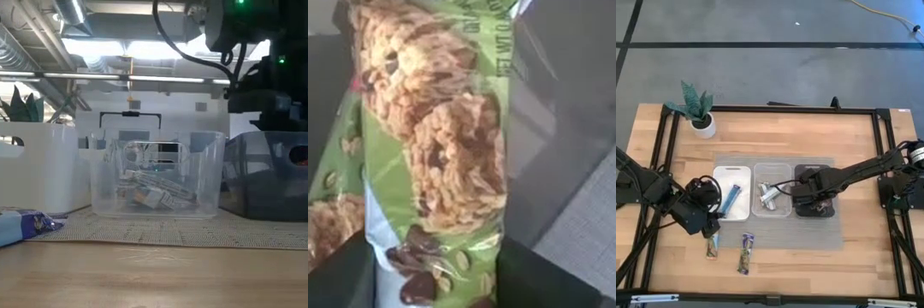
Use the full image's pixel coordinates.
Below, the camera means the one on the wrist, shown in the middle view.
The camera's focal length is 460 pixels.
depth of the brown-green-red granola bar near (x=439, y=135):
8.9cm
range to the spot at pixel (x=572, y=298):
7.4cm
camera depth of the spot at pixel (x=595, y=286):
16.8cm
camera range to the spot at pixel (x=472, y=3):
9.0cm
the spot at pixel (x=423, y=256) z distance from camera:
9.2cm
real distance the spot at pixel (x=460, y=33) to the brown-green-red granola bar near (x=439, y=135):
2.0cm
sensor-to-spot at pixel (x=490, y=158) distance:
9.1cm
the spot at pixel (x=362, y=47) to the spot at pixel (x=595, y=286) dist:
12.2cm
